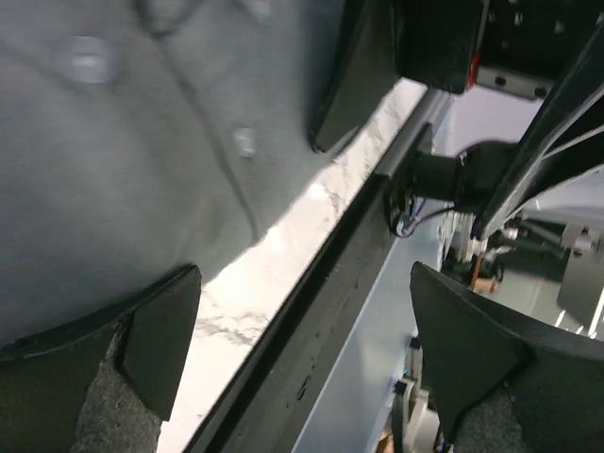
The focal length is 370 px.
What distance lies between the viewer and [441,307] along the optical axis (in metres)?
0.12

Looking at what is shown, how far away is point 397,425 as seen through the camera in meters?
0.84

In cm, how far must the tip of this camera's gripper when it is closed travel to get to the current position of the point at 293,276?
14.5

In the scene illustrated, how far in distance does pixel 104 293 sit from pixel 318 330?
0.25m

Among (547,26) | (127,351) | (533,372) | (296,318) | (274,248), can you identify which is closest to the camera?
(533,372)

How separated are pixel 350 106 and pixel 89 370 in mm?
167

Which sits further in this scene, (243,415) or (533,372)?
(243,415)

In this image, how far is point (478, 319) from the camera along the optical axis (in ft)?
0.30

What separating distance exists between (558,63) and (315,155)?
12.4 cm

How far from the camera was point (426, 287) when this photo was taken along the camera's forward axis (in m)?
0.13

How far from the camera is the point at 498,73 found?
186mm

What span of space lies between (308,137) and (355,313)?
0.926 feet

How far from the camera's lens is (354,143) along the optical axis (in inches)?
13.55

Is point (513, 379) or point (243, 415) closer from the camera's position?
point (513, 379)

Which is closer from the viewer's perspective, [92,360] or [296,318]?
[92,360]

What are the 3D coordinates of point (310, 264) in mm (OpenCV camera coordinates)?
(2, 31, 314)

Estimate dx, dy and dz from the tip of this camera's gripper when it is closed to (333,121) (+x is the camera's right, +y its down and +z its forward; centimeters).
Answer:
(1.5, -7.4, 4.2)

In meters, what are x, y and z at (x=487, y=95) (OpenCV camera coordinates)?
(0.346, -0.254, 0.703)

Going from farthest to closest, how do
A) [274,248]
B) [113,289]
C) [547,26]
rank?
[274,248]
[547,26]
[113,289]

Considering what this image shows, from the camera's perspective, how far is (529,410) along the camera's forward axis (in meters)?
0.07

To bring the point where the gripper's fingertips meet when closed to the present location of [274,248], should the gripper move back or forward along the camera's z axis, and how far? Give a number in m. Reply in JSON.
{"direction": "forward", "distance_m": 0.109}

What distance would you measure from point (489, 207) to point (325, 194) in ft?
0.60

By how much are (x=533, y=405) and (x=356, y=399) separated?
49.6cm

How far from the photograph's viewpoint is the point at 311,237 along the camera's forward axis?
0.31 m

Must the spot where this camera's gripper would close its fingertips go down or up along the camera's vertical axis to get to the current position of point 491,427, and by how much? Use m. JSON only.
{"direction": "down", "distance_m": 0.027}

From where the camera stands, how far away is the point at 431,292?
0.12 meters

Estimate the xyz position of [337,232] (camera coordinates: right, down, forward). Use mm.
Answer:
(29, 4, 358)
